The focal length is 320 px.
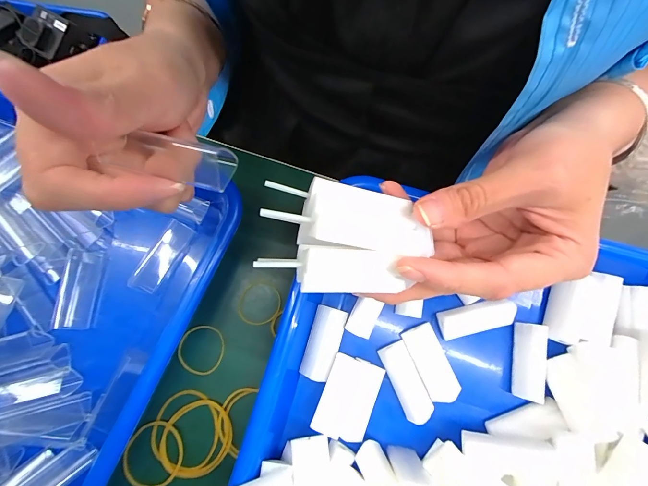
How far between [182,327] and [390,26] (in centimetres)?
20.0

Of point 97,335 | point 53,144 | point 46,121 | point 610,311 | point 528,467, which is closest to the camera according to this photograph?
point 46,121

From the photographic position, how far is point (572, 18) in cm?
12.2

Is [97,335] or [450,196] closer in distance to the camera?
[450,196]

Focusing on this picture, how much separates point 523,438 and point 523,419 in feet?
0.037

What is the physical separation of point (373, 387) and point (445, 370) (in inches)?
1.85

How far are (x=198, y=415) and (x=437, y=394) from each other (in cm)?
15.6

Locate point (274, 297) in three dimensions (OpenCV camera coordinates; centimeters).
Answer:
(-3.5, 3.9, 22.7)

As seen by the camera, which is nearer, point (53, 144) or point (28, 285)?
point (53, 144)

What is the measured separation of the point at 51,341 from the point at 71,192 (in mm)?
163

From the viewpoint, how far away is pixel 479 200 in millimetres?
133

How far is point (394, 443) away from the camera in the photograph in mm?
202

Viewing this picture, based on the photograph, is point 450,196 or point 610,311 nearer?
point 450,196

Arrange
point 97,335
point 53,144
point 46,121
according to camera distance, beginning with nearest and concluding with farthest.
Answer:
point 46,121
point 53,144
point 97,335

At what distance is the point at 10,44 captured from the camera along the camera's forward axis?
55.5cm

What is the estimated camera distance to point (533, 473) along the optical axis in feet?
0.571

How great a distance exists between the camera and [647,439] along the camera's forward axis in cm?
17.9

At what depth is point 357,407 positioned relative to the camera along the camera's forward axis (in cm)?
19.7

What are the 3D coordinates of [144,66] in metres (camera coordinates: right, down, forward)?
(-0.072, -0.071, 0.127)

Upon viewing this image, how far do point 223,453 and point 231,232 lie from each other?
5.64 inches

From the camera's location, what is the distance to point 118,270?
9.05 inches

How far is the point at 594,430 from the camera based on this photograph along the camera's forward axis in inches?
6.80

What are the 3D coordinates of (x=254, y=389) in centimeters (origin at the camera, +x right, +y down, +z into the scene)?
(-4.7, 9.9, 21.5)
